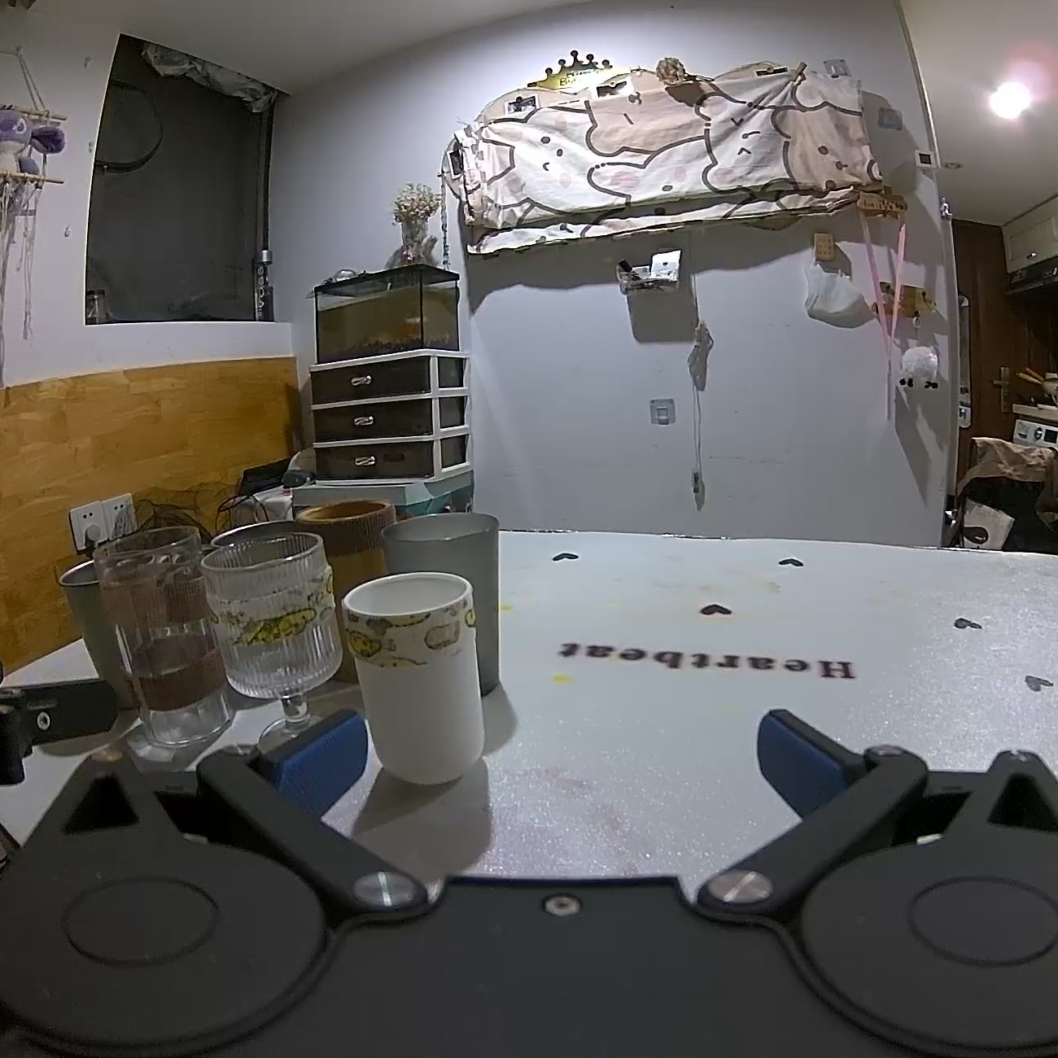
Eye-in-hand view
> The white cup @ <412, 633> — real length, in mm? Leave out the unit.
110
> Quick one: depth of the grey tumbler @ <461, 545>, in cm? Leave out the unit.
35
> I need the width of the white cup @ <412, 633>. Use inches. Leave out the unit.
2
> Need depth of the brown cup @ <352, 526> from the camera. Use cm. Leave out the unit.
38
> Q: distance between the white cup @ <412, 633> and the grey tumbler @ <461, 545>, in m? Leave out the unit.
0.10
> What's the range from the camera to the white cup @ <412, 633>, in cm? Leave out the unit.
26
